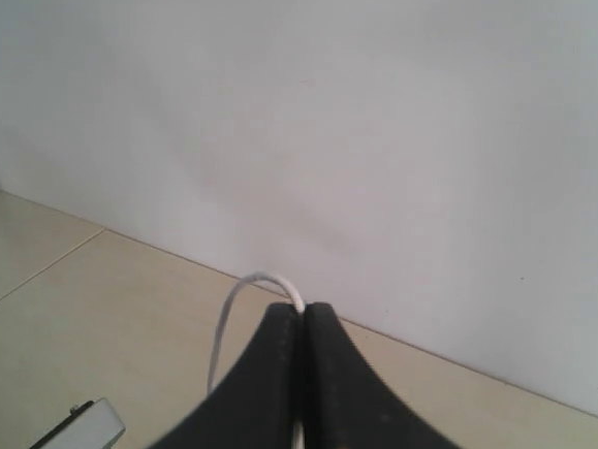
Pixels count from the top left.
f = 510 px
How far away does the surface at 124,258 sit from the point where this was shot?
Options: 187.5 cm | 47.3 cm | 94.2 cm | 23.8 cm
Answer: 94.2 cm
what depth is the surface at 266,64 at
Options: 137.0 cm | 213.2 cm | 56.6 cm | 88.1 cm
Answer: 56.6 cm
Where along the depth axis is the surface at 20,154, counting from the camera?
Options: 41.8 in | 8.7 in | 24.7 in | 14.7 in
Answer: 41.8 in
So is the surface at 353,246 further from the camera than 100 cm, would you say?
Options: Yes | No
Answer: No
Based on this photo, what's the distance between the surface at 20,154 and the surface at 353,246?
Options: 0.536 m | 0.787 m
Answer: 0.787 m
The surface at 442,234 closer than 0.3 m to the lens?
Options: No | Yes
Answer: No
